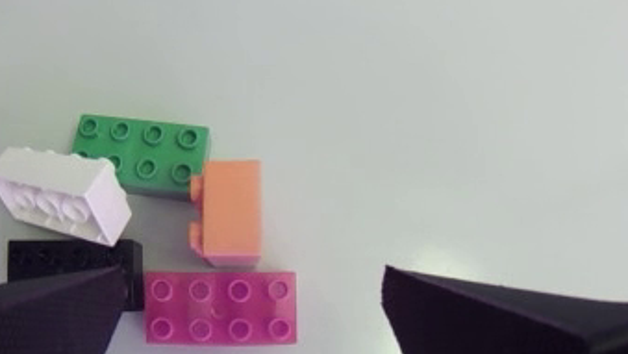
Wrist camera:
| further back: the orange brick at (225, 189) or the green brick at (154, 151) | The green brick. |
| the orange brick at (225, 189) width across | 19 millimeters. |
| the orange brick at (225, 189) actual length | 33 millimeters. |
